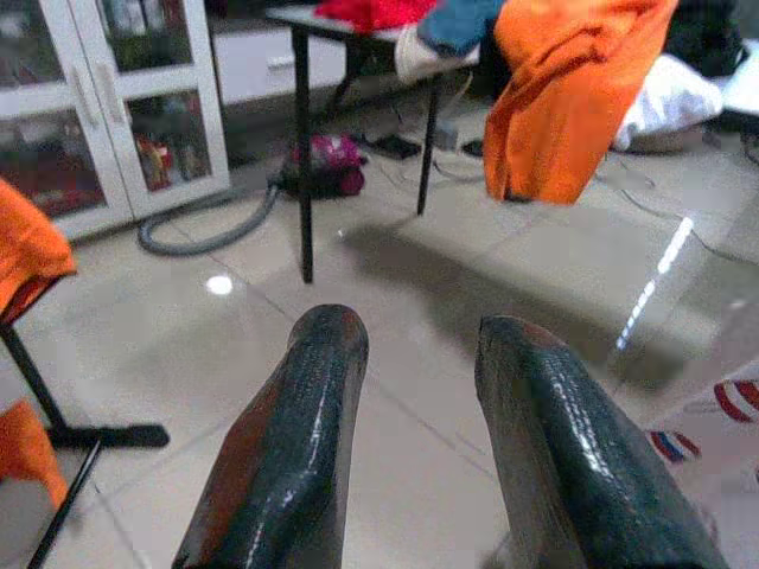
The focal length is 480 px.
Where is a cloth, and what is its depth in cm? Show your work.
Location: (454, 29)
Endpoints: (418, 28), (488, 28)
Apparent size = 488 - 418 = 70 px
Actual size ~ 11.4 cm
Distance = focal length * actual size / apparent size = 480 * 11.4 / 70 = 78.2 cm
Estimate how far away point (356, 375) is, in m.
0.080
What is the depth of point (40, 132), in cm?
123.4
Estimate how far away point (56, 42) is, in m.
1.163
